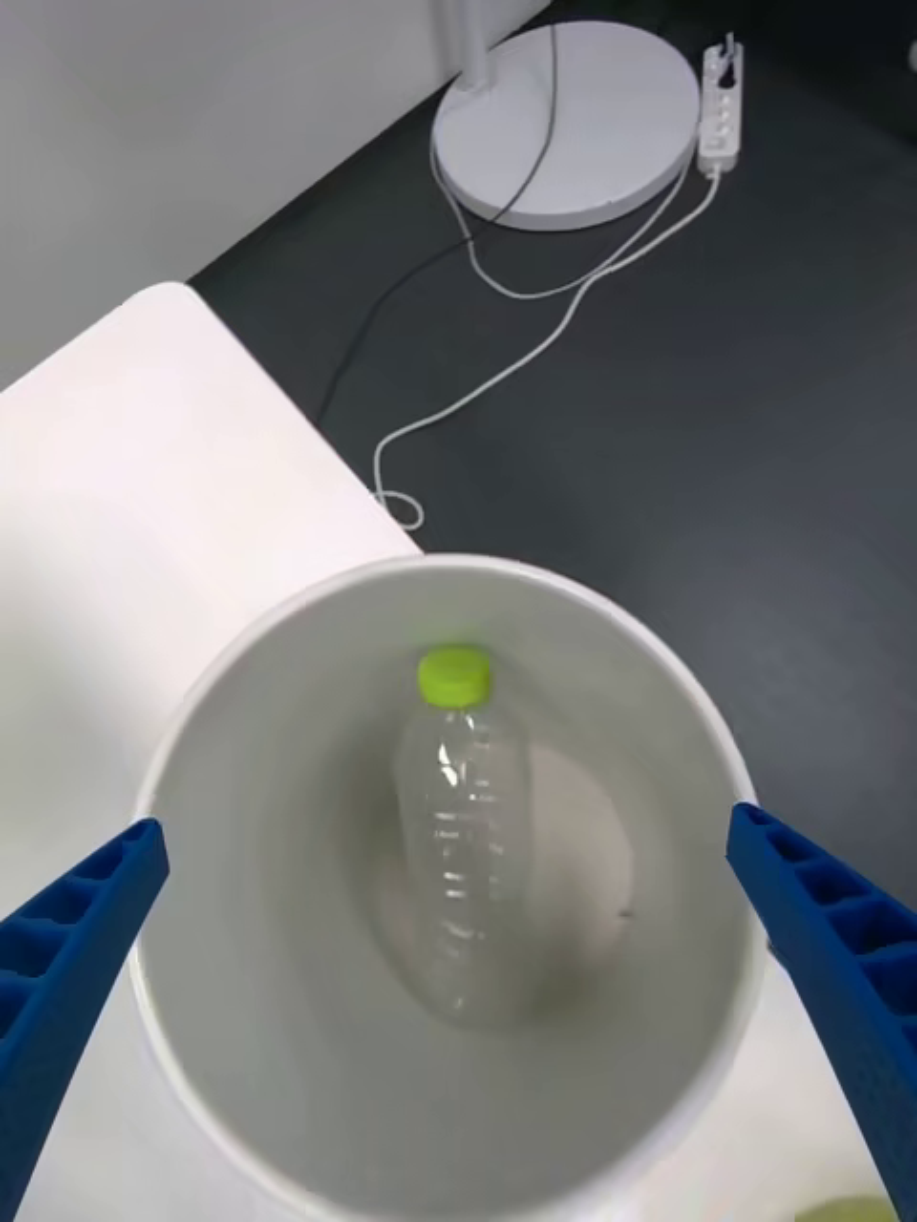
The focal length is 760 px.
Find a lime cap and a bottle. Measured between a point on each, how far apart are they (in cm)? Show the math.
Lime cap: pixel (453, 676), depth ≈ 31.4 cm
Bottle: pixel (459, 774), depth ≈ 32.7 cm
Offset across the image ≈ 4.4 cm
Depth offset = 32.7 - 31.4 = 1.3 cm
Distance = √(offset across the image² + depth offset²) = √(4.4² + 1.3²) = 4.6 cm
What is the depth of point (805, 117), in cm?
153.0
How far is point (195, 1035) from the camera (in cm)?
24.5
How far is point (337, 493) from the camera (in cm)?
55.7
